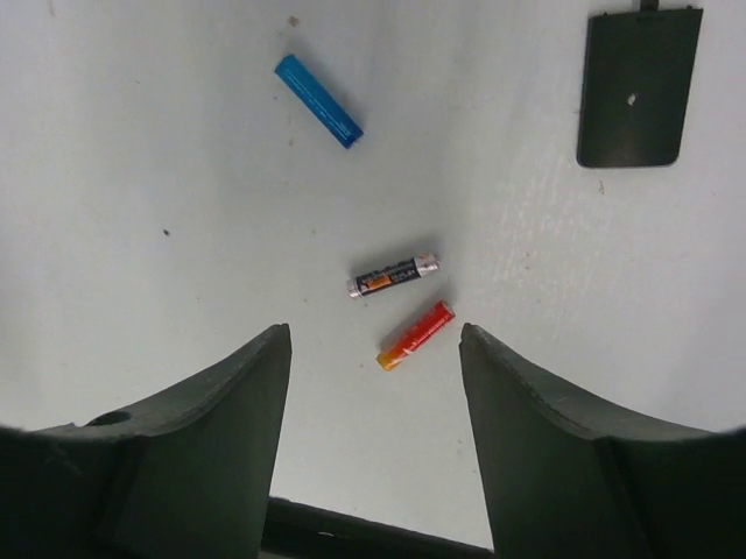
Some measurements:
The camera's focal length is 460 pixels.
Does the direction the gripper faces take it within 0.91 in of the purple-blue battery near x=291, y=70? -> no
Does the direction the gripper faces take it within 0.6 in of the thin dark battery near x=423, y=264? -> no
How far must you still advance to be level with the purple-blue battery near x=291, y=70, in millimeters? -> Roughly 98 mm.
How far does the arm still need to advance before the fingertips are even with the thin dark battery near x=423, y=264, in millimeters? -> About 52 mm along the axis.
